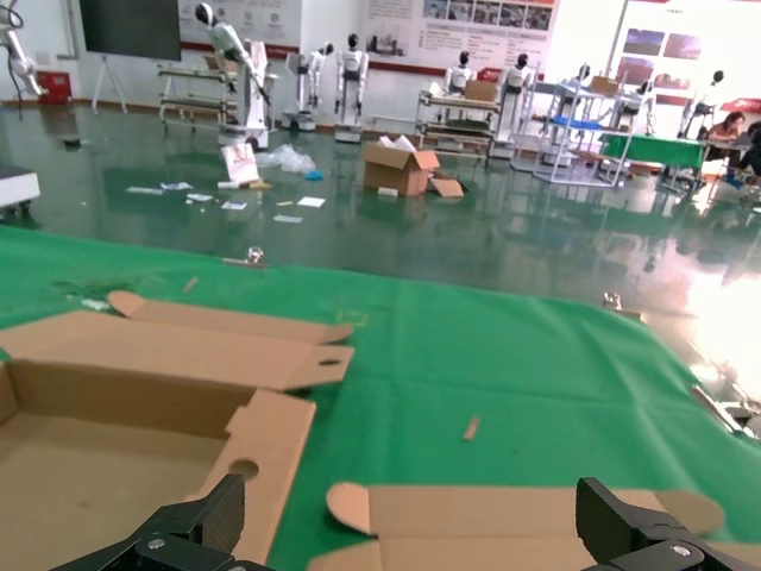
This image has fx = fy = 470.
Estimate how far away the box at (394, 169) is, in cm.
417.1
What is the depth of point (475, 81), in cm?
556.6
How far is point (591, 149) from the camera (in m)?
5.30
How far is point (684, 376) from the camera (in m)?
0.58
